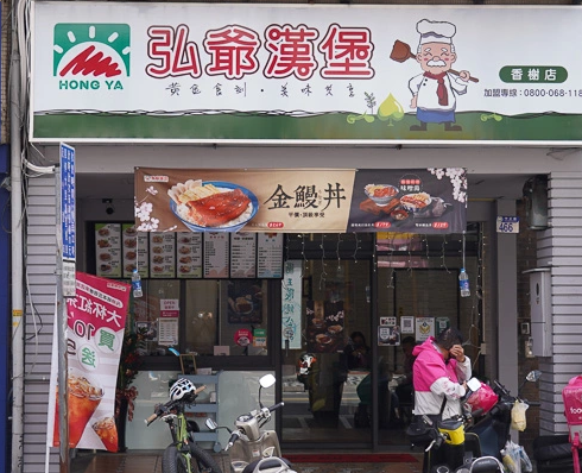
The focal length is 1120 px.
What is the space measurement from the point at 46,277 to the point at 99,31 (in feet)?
8.59

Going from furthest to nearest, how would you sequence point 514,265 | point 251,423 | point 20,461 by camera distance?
1. point 514,265
2. point 20,461
3. point 251,423

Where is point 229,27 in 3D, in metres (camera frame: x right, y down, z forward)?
(-0.64, -2.20, 11.75)

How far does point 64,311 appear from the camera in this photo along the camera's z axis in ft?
34.4

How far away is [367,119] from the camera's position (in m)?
11.7

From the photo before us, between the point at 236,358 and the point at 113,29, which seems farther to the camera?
the point at 236,358

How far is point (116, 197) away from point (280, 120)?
3.81 metres

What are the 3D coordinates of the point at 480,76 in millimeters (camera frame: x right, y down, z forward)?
(2005, -1692, 11707)

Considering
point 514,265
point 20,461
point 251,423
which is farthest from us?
point 514,265

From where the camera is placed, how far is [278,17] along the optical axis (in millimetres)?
11777

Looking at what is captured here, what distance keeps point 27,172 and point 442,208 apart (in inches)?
172

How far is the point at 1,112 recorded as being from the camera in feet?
37.8

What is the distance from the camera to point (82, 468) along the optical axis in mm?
13621

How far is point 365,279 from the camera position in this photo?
14.7 m

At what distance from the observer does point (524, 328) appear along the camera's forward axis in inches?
568

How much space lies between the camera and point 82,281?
11.9 m

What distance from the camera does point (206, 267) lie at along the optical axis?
1479cm

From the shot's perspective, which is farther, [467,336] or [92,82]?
[467,336]

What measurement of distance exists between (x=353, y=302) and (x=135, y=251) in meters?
2.95

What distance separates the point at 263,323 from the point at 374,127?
13.3 ft

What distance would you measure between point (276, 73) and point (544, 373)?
4.40 meters

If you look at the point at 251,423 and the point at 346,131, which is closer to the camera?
the point at 251,423

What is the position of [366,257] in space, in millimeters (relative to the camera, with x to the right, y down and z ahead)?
(999, 275, 14747)
